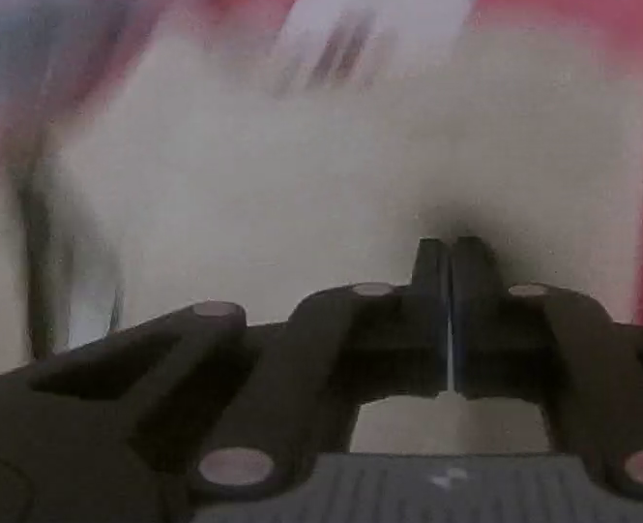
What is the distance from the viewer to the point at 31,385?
8.0cm

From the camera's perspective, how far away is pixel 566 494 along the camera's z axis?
0.060 m

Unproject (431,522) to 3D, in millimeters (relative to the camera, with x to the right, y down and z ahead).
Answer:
(8, 22, 58)

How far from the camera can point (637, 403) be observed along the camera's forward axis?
69mm

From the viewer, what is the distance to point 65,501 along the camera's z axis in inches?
2.42

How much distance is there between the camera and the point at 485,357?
0.092m

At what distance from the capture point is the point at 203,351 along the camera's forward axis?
0.086m

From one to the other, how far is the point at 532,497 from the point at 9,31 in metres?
0.395

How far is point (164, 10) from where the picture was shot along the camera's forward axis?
1.052 ft

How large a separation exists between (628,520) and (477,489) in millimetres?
13

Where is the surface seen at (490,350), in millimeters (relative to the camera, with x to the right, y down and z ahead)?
(21, 12, 91)

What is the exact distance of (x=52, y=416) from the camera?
0.241 ft

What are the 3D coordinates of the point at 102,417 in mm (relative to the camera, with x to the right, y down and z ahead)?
(-23, 17, 74)

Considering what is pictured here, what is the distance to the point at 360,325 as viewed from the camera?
0.096 m
